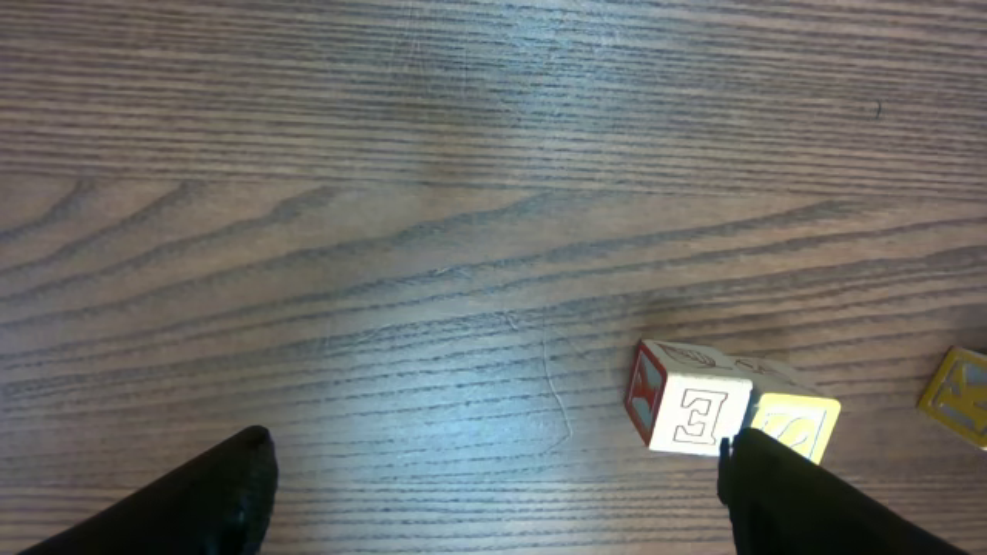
Query: What's the left-right separation from the fingertips to the yellow-faced block near column 793, row 417 (centimeters)?
Result: Right: 10 cm.
Query: If the end effector travels 3 cm straight along where it's pointed, does it stop short of the yellow-faced block near column 793, row 417?
Result: Yes.
